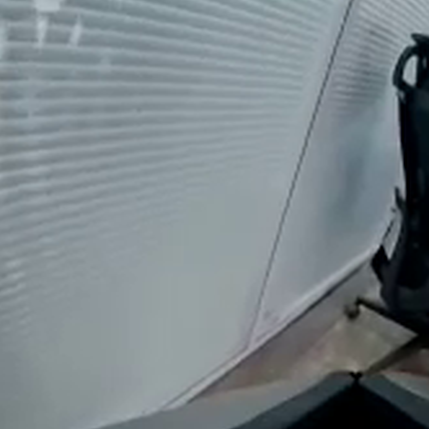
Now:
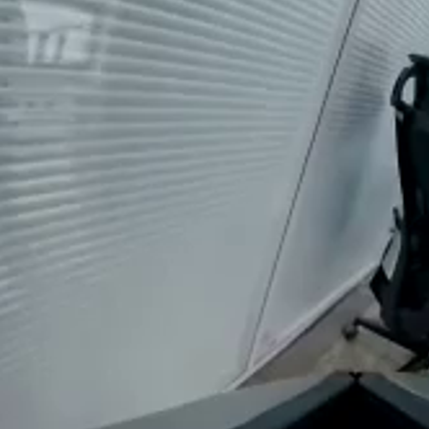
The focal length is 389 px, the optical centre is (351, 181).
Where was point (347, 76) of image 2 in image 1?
[349, 55]
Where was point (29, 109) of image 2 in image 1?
[39, 85]
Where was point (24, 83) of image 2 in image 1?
[33, 60]
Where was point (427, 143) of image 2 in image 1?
[428, 122]
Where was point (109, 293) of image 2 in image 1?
[115, 264]
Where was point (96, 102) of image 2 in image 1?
[103, 78]
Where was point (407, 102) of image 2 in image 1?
[408, 81]
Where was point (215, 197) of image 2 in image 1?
[219, 173]
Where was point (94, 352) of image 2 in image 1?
[100, 322]
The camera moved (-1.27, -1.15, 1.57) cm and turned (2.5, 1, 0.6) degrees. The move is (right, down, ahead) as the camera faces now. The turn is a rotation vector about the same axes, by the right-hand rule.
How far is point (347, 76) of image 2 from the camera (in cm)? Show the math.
Same point in image 1: (349, 55)
Lens distortion: small
Corrected for the turn = (349, 55) rotated by (-2.5, -1, -0.6) degrees = (341, 74)
Disparity in x = 341 - 347 = -6 px, too small to triangulate
Estimated depth: about 97.6 cm
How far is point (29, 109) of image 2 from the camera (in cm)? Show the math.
Same point in image 1: (39, 85)
Lens distortion: too large to triangulate
Estimated depth: about 35.9 cm
